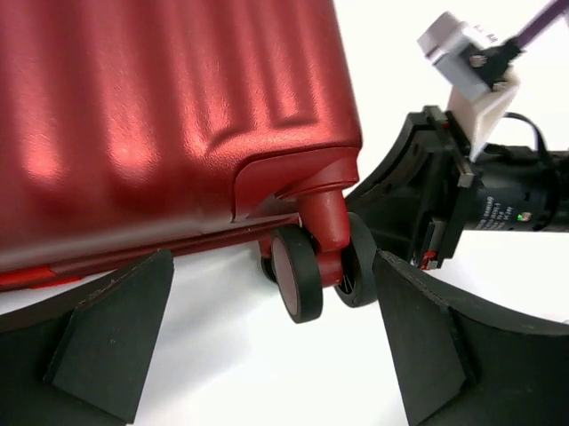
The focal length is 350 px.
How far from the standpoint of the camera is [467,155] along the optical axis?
0.211 metres

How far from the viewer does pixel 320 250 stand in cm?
19.0

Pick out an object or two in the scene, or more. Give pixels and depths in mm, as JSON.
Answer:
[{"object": "twin wheel", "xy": [307, 271], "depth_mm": 184}]

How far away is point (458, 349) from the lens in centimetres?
7.7

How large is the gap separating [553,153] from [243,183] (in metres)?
0.213

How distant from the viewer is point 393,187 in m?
0.237

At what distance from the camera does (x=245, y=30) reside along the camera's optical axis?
6.05 inches

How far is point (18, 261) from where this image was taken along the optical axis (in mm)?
163

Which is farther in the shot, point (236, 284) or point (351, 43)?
point (351, 43)

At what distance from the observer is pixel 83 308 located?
0.278 ft

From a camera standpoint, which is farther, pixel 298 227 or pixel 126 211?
pixel 298 227

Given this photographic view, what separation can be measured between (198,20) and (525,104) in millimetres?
522

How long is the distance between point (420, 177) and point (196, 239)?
0.155 m

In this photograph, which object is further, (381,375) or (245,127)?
(381,375)

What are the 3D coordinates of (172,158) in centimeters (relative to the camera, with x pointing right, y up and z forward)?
(-4.7, 2.3, 14.4)

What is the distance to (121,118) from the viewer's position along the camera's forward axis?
5.49 inches

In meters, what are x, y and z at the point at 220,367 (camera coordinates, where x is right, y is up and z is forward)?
(-0.071, -0.162, 0.362)

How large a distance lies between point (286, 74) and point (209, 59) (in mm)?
34
